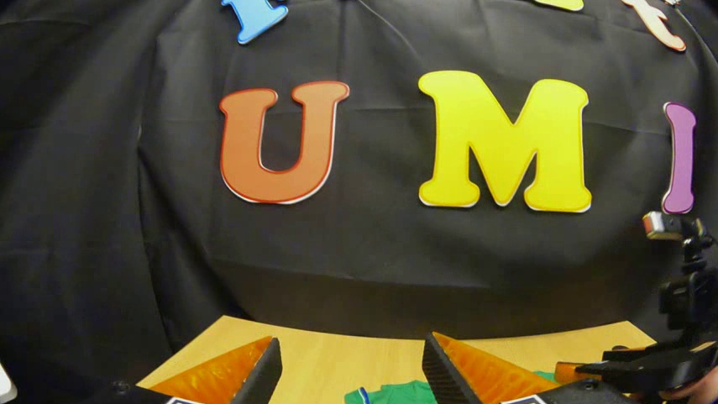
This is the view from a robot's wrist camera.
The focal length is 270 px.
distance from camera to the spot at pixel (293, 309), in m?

0.523 meters.

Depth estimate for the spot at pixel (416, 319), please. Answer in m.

0.504 meters.

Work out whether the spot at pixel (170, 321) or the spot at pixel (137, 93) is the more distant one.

The spot at pixel (170, 321).

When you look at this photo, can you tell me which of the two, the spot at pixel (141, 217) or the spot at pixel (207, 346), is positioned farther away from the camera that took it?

The spot at pixel (141, 217).

